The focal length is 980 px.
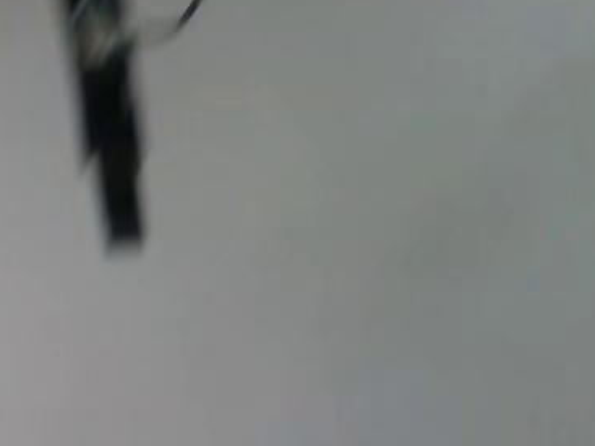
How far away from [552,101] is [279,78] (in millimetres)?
143

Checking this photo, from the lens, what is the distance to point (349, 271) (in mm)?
524

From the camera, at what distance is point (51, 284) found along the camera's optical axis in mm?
510

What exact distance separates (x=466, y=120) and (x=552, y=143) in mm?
47

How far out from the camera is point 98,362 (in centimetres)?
51.8

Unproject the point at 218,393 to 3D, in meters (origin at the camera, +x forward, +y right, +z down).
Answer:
(0.520, -0.042, 0.089)

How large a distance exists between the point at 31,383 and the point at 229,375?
0.10m

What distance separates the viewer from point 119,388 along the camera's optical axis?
1.704ft

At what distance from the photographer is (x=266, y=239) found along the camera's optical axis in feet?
1.70

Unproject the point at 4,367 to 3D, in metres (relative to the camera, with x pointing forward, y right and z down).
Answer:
(0.515, -0.153, 0.075)

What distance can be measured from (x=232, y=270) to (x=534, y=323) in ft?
0.52

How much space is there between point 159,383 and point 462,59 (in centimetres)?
23.2

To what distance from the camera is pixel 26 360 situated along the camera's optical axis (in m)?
0.52

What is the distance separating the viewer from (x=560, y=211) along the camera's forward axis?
1.736ft

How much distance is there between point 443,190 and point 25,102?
22.3 cm

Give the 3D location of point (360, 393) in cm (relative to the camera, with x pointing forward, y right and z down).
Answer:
(52.4, 3.3, 8.8)

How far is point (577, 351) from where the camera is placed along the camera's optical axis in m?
0.51

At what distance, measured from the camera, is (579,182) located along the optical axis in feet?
1.74
